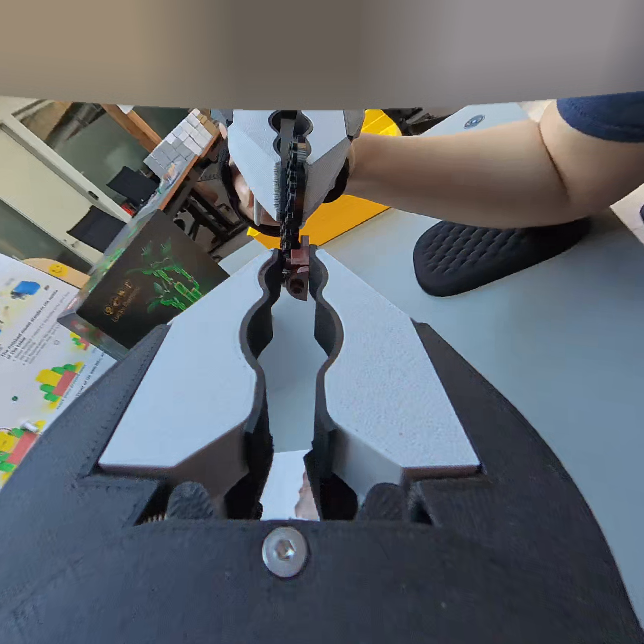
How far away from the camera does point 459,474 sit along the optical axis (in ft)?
0.223

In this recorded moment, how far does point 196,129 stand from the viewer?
10.718 feet

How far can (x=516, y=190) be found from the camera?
1.152 feet

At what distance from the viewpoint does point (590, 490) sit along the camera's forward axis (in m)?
0.282

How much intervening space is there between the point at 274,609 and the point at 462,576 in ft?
0.077

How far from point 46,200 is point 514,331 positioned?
18.629 feet

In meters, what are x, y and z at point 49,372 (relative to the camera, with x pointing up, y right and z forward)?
(-0.062, -0.358, 0.486)

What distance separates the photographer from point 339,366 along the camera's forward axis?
85mm

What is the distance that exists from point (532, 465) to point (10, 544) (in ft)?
0.266

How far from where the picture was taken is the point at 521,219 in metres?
0.374

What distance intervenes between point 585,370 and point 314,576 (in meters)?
0.343

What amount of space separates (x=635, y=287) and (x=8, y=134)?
6.248m

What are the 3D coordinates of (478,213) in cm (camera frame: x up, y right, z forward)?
(10.7, 14.7, 36.7)

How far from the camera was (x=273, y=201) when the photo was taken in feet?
0.506

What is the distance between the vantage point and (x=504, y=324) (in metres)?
0.389

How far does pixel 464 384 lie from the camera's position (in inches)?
3.24

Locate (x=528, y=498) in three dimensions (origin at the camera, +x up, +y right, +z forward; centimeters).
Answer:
(-2.7, 3.2, 6.5)
